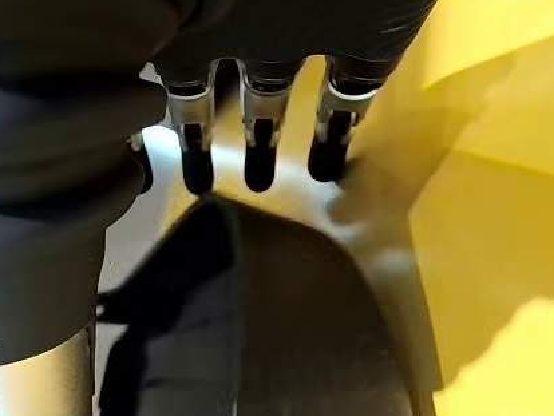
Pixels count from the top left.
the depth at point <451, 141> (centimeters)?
~13.4 cm
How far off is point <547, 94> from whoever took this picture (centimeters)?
~12.2 cm
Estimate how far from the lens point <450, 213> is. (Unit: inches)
~4.9 in
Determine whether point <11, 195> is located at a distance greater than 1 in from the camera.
Yes
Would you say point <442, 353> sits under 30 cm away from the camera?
Yes
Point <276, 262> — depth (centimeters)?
~11.1 cm
